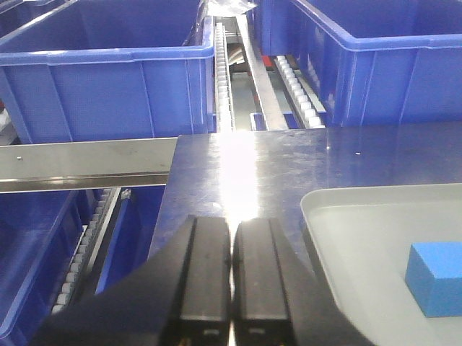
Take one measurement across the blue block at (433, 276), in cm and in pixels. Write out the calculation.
True span ≈ 4.6 cm
Edges: (433, 242), (433, 316)
Apparent span = 316 - 242 = 74 px
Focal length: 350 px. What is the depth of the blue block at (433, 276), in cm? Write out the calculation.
Depth = focal length * true span / apparent span = 350 * 4.6 / 74 = 21.8 cm
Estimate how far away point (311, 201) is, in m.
0.37
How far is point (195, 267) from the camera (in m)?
0.09
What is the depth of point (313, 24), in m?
0.70
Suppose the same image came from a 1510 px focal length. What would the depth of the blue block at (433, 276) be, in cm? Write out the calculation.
Depth = focal length * true span / apparent span = 1510 * 4.6 / 74 = 93.9 cm
